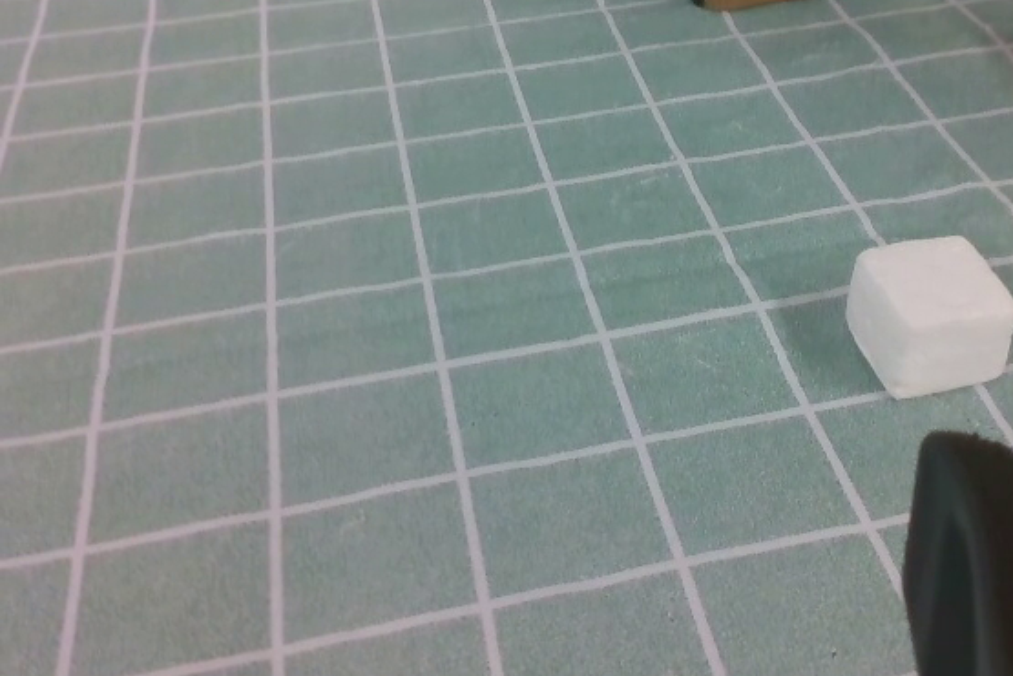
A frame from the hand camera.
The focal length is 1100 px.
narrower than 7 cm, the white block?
yes
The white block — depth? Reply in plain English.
Approximately 30.5 cm.
